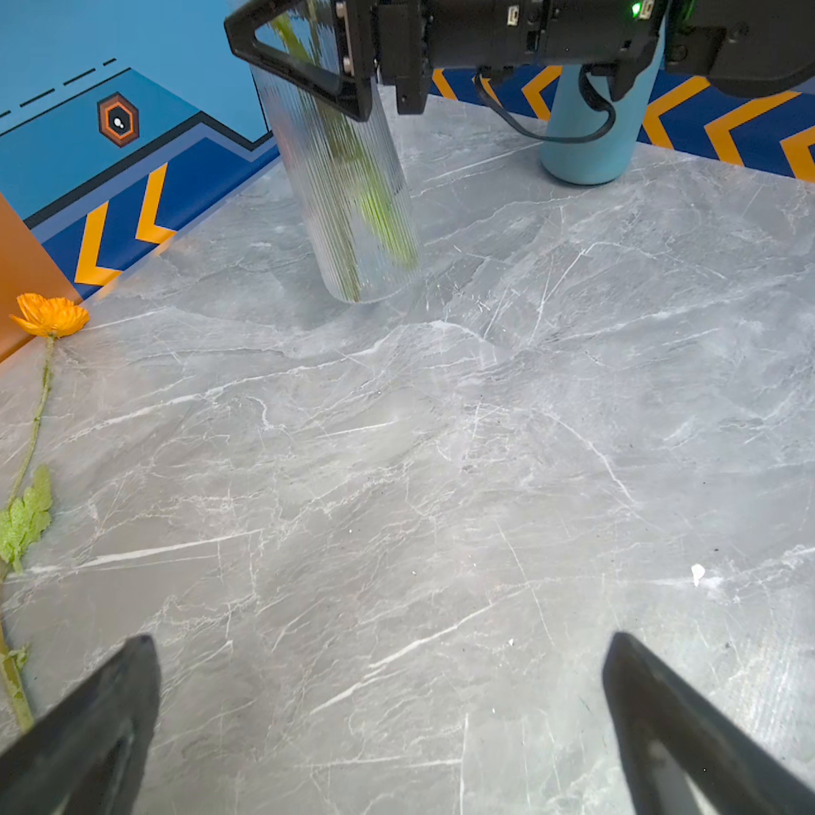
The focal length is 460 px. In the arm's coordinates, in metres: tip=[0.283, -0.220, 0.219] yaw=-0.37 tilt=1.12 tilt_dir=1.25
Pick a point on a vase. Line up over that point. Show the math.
Vase: at (354, 213)
Spot straight below the gripper: (415, 732)
Error right in the picture ≈ -0.023 m
Error up in the picture ≈ 0.276 m
Picture right, in the arm's axes = (cos(yaw), sin(yaw)) = (cos(-0.37), sin(-0.37)) = (0.932, -0.362)
Picture up, in the arm's axes = (-sin(yaw), cos(yaw)) = (0.362, 0.932)
Move = error right × picture right + error up × picture up = -0.023 × (0.932, -0.362) + 0.276 × (0.362, 0.932) = (0.078, 0.266) m
New position = tip + move = (0.283, -0.220) + (0.078, 0.266) = (0.361, 0.046) m
Length of the move = √(0.078² + 0.266²) = 0.277 m
Already lined up (within 0.02 m)? 0.277 ≥ 0.02, so no
